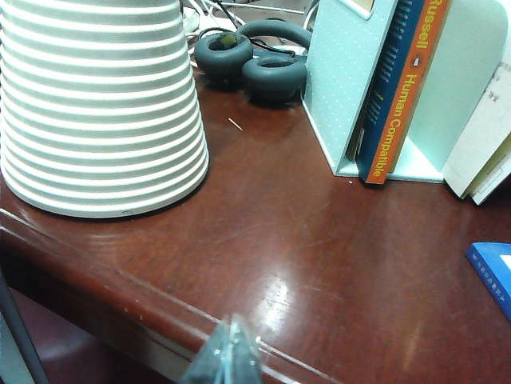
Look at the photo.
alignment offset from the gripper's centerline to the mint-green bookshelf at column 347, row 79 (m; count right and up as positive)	0.083, 0.029
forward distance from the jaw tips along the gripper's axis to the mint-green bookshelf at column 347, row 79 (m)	0.290
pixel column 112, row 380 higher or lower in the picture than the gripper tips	lower
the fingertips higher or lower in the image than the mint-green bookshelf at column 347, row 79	lower
